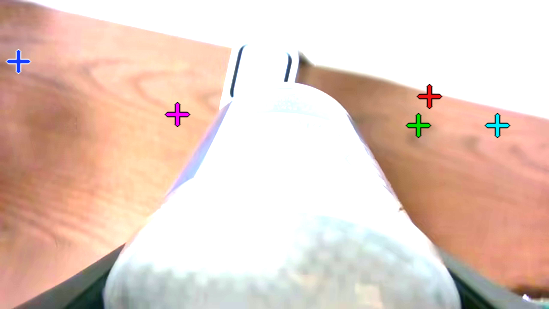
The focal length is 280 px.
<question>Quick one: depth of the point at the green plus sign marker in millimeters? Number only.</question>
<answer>440</answer>
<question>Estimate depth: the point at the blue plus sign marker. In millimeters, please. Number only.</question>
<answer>437</answer>
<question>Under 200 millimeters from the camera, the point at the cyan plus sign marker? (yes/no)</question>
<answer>No.</answer>
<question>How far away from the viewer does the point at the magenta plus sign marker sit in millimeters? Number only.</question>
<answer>426</answer>
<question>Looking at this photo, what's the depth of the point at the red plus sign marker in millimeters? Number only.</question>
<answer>457</answer>
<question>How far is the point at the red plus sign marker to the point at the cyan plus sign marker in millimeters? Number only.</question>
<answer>118</answer>
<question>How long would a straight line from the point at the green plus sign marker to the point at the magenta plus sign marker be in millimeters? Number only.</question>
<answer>377</answer>
